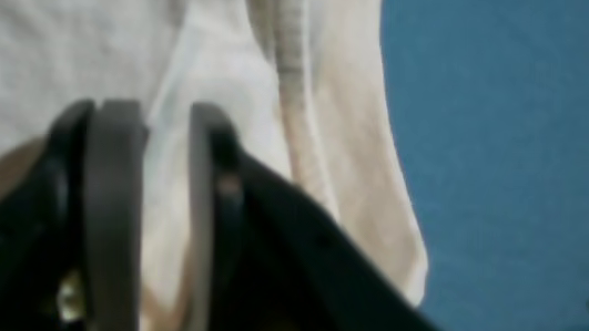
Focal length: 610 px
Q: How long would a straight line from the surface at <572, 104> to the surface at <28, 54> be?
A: Somewhere around 14.3 cm.
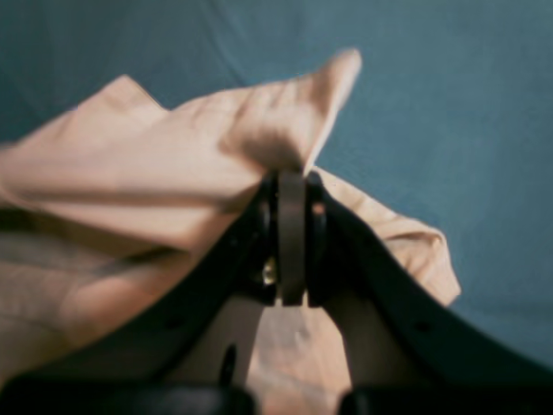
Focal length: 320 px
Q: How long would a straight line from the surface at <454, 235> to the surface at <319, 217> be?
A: Somewhere around 12.2 cm.
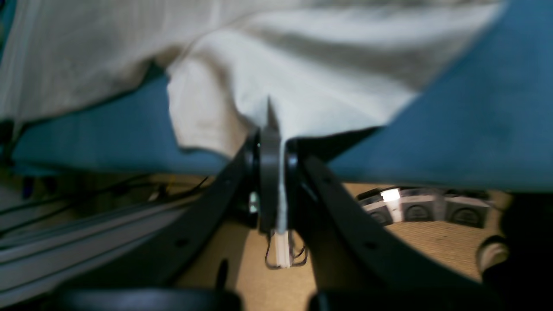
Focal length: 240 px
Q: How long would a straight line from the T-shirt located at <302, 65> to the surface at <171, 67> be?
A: Somewhere around 14.0 cm.
